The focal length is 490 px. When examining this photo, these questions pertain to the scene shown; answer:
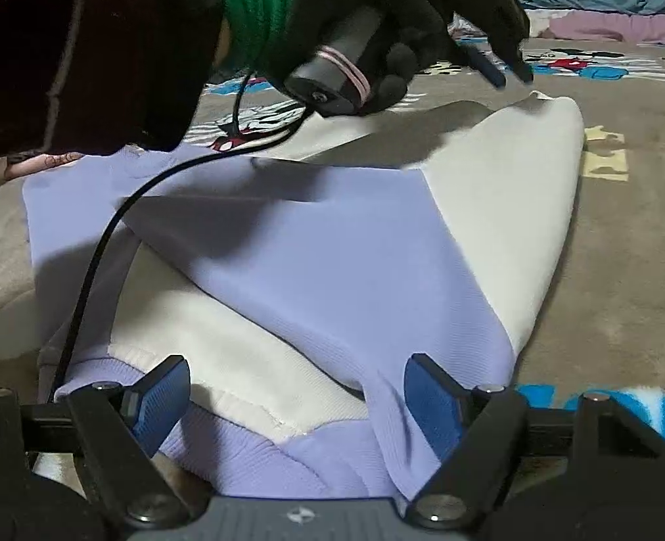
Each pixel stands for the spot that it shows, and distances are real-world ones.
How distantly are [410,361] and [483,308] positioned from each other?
4.6 cm

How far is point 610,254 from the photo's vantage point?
18.9 cm

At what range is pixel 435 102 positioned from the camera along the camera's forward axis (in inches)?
18.95

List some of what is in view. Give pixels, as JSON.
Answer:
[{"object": "lilac-and-cream sweatshirt", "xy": [303, 267]}]

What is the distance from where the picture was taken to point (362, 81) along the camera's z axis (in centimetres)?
23.7

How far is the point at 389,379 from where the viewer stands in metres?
0.142

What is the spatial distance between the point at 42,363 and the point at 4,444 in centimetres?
14.0

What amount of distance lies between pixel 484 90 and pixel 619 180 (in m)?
0.299

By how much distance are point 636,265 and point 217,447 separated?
175 millimetres

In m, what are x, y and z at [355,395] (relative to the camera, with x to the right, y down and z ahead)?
(0.007, 0.038, 0.146)

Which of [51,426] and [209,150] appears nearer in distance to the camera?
[51,426]

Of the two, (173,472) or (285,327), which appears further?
(285,327)

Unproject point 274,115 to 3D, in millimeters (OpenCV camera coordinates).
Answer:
(-68, -186, 564)

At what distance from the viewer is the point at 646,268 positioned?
0.174m

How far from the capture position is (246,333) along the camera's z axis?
0.175 meters

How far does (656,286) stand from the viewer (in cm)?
16.2

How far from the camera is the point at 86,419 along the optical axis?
0.249ft
